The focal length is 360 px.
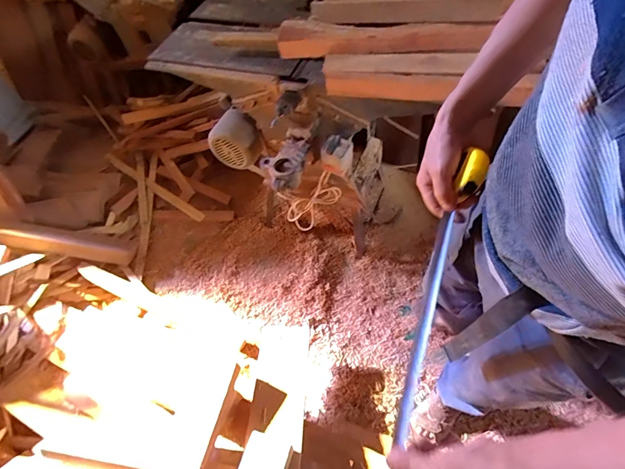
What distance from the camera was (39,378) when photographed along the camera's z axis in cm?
123.0

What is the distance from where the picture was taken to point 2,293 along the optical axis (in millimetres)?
1355

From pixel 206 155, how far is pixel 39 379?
107.3 centimetres

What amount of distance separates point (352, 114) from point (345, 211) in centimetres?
50.5

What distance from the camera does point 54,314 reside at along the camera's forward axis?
1337 millimetres

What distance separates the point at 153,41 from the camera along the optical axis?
1.840 m

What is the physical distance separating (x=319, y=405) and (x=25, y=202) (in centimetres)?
157.2

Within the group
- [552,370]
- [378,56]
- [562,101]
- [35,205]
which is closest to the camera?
[562,101]

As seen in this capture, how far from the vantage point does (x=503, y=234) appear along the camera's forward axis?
0.381 m

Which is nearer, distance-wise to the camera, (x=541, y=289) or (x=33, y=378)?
(x=541, y=289)

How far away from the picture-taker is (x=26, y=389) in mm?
1216

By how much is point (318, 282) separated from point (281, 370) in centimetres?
34.9

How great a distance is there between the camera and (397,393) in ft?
3.661

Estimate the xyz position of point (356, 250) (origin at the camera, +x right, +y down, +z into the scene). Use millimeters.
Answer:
(175, 65, 1417)

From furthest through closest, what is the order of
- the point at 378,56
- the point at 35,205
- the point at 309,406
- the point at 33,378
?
the point at 35,205 → the point at 33,378 → the point at 309,406 → the point at 378,56

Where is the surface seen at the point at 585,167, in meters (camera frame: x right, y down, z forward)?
(0.211, -0.052, 0.275)

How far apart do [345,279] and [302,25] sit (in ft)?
2.850

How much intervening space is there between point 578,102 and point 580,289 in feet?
0.515

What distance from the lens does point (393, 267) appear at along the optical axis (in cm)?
138.0

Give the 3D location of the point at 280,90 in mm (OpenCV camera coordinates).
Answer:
(-85, -385, 951)

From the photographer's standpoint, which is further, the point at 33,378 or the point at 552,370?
the point at 33,378

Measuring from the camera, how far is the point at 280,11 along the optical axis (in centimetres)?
116.9
